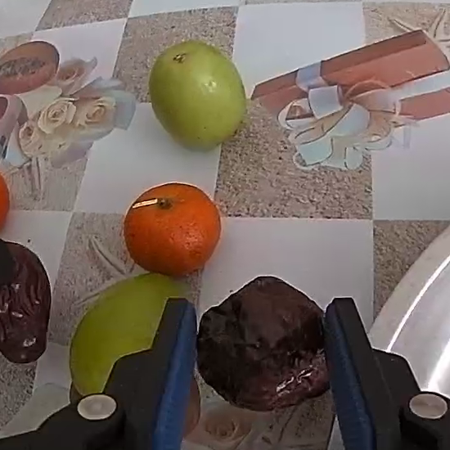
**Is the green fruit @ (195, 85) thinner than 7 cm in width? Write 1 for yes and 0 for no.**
1

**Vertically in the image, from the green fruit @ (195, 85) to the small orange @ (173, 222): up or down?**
down

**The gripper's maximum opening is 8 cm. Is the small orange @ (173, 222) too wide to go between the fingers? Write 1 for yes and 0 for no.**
0

